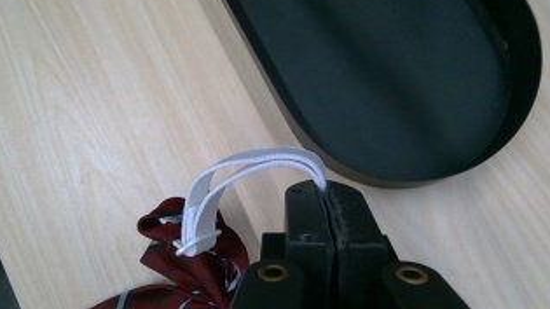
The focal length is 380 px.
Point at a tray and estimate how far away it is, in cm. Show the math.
Position in the image: (514, 88)
Edge pixels: (269, 80), (538, 80)
Apparent size = 538 - 269 = 269 px
Physical size ~ 15.9 cm
Depth = focal length * physical size / apparent size = 380 * 15.9 / 269 = 22.5 cm
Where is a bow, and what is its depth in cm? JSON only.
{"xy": [184, 276], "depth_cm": 20.6}
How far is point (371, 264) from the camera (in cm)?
7.5
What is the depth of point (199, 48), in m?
0.25
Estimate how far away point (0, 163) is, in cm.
24.0
